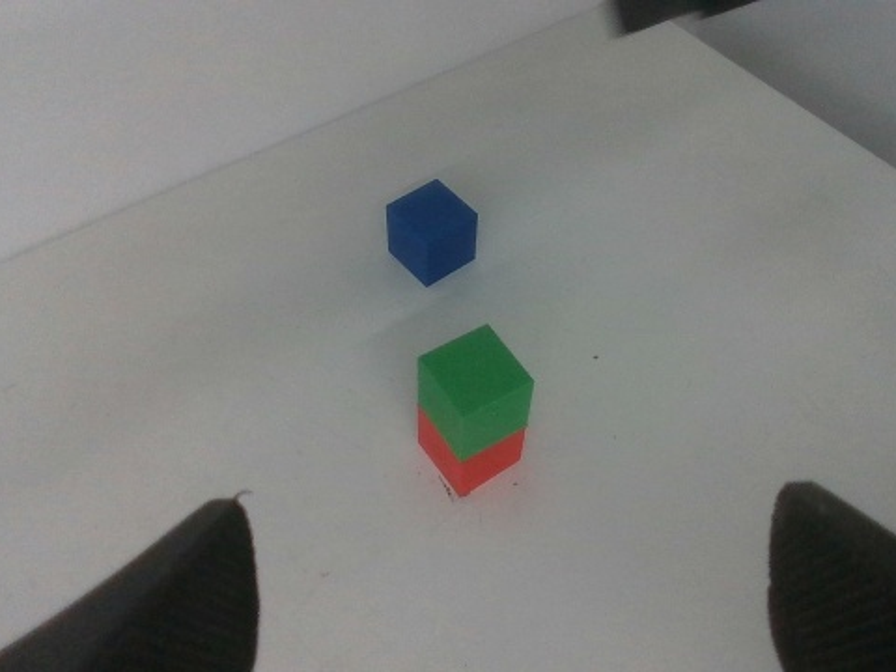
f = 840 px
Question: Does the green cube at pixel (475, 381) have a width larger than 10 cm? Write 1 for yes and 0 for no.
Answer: 0

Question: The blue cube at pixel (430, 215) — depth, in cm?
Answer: Roughly 62.7 cm from the viewpoint.

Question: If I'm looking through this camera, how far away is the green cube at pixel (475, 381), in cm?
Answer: Close to 48.5 cm.

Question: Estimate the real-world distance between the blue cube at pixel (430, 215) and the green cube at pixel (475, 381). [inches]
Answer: I'd say 7.4 in.

